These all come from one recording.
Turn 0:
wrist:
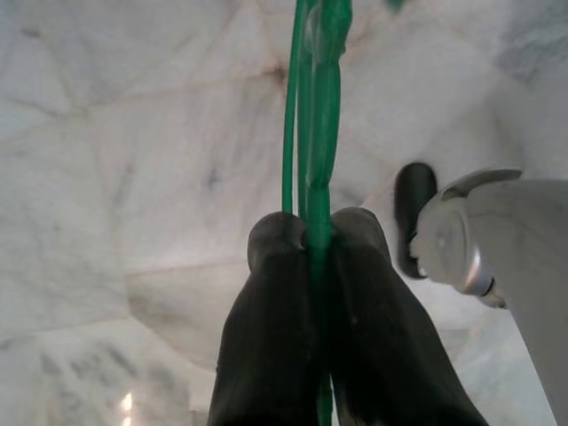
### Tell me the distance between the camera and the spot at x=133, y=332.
about 67.5 cm

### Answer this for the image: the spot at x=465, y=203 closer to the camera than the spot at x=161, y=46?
yes

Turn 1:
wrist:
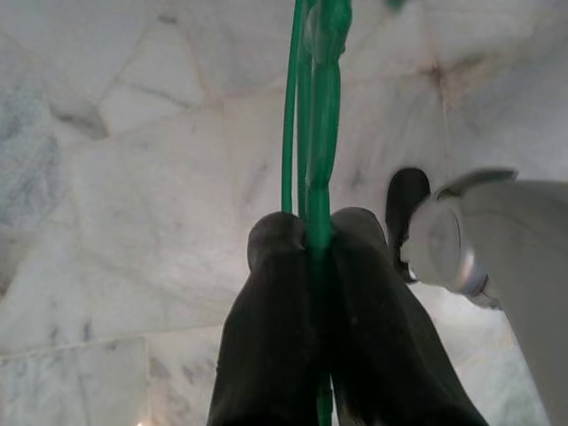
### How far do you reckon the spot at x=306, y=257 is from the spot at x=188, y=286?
about 63.1 cm

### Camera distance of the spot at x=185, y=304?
about 66.7 cm

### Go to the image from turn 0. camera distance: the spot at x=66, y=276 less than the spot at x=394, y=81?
no

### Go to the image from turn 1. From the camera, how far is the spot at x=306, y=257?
about 7.4 cm

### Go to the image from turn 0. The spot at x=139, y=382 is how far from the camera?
about 68.5 cm

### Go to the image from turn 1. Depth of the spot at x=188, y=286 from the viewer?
about 66.3 cm

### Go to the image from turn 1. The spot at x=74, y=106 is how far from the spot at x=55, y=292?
about 35.8 cm

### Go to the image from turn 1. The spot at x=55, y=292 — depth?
about 68.9 cm

